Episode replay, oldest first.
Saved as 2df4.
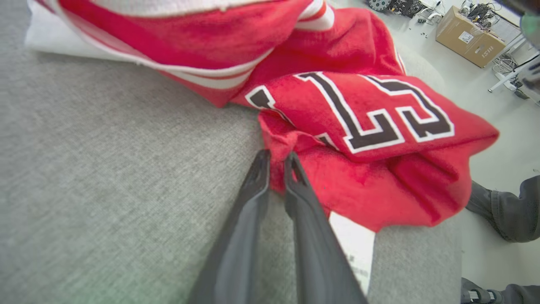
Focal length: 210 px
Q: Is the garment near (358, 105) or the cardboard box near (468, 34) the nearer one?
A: garment
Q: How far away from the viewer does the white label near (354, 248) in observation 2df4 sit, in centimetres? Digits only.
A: 9.4
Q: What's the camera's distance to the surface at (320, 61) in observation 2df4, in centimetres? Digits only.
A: 12.4
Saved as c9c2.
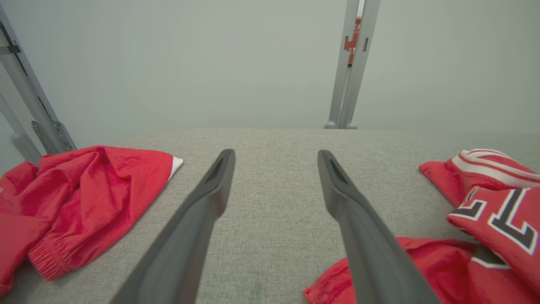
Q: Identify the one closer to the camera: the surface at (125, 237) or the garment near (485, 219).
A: garment near (485, 219)
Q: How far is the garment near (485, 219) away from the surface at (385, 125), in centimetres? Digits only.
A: 60.2
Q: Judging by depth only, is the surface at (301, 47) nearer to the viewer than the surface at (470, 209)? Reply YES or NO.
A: NO
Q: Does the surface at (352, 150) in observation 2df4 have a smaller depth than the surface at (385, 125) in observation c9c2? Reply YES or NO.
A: YES
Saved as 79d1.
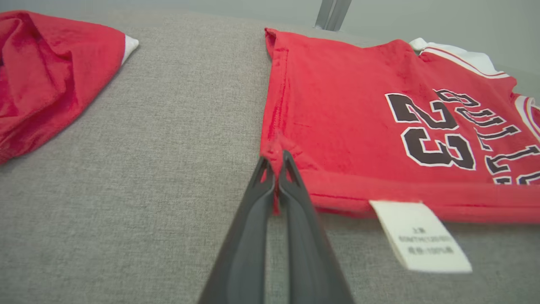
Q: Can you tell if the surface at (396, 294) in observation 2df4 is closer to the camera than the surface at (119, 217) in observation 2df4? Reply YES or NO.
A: NO
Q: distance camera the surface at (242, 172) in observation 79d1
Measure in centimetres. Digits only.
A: 16.1
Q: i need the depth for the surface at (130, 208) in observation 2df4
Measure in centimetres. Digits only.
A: 7.9
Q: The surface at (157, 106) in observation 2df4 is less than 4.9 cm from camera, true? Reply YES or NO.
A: NO
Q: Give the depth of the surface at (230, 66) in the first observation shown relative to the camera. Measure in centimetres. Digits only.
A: 8.5
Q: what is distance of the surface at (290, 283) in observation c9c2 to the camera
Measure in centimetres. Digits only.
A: 16.1
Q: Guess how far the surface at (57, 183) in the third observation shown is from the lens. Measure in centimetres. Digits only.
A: 13.9
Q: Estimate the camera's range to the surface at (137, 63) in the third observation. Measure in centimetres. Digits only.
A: 21.4
